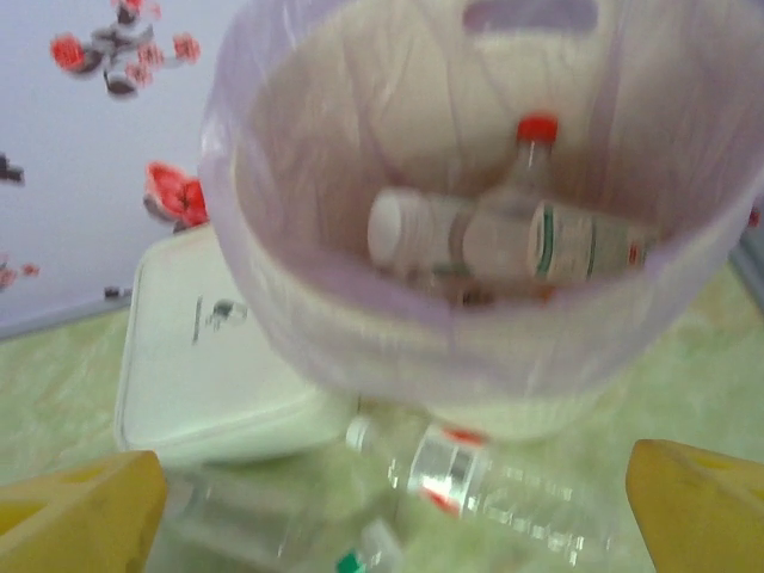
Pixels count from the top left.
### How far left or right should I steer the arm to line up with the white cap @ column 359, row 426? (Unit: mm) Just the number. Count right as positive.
-25

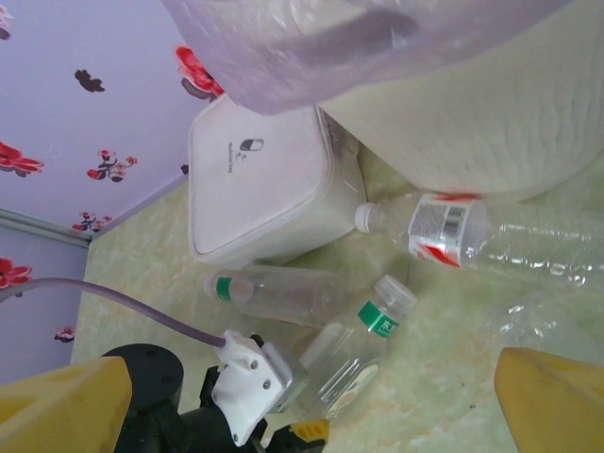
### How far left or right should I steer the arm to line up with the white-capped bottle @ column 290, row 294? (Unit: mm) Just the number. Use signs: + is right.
-17

